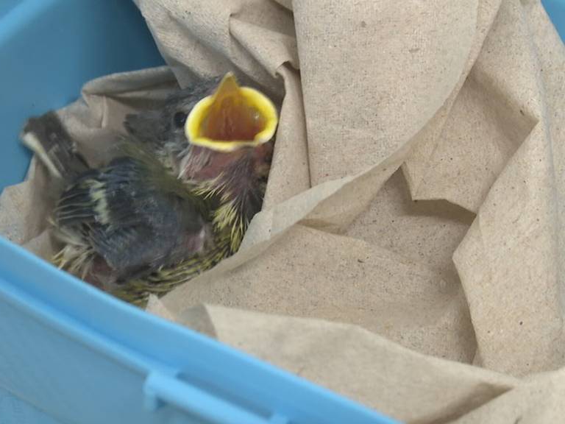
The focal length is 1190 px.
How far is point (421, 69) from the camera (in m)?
0.26
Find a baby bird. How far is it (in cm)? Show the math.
Location: (160, 179)
Endpoints: (56, 261), (275, 112)
Size in pixels = √((275 - 56)² + (261 - 112)²) = 265 px
True size ≈ 6.2 cm
Depth = focal length × true size / size in pixels = 1190 × 6.2 / 265 = 27.8 cm
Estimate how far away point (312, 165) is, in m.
0.27
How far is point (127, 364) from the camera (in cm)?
19.7
